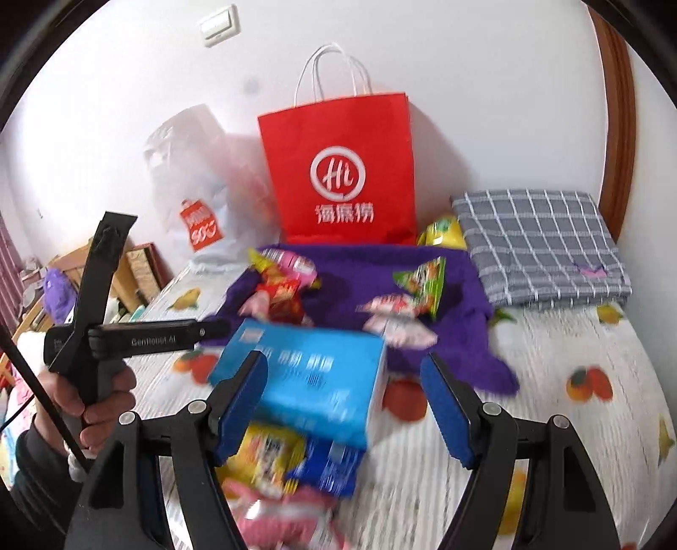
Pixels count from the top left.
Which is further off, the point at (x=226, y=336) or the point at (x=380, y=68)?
point at (x=380, y=68)
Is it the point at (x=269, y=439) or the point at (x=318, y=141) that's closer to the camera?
point at (x=269, y=439)
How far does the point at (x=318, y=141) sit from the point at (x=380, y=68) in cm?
18.8
